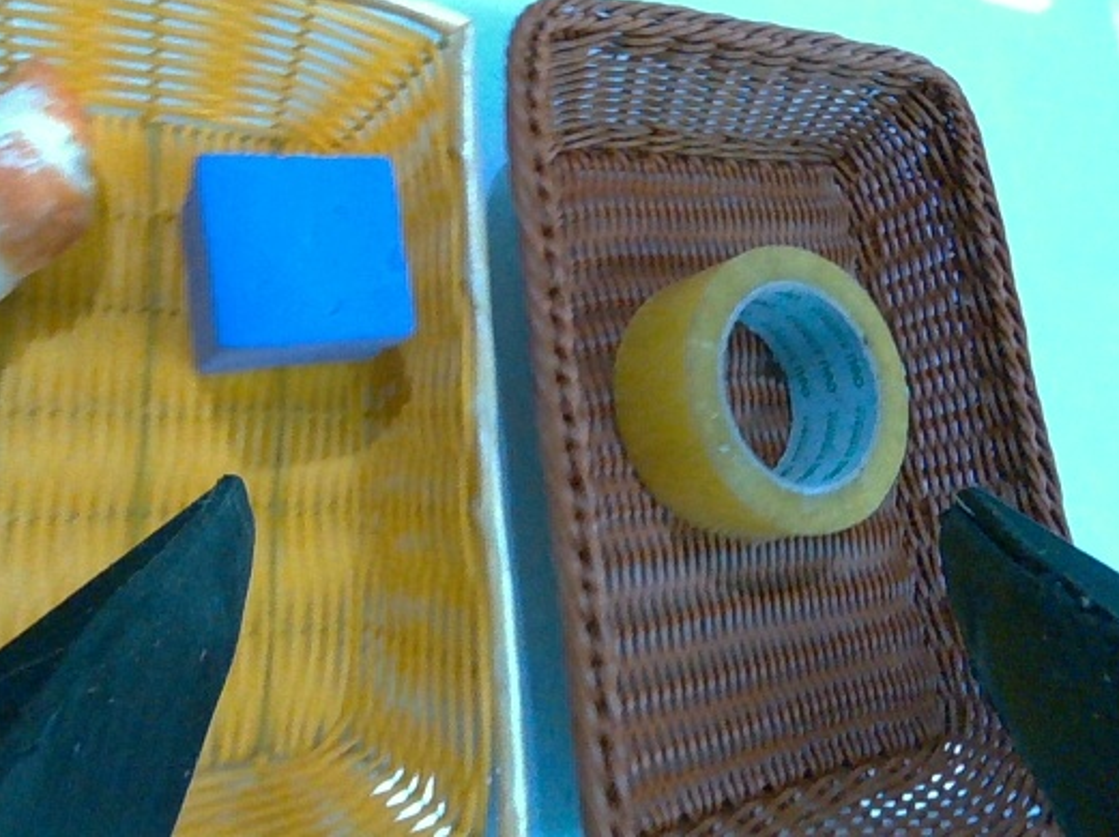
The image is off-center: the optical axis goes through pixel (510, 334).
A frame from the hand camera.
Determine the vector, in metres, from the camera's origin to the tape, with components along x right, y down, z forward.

(0.132, 0.002, 0.355)

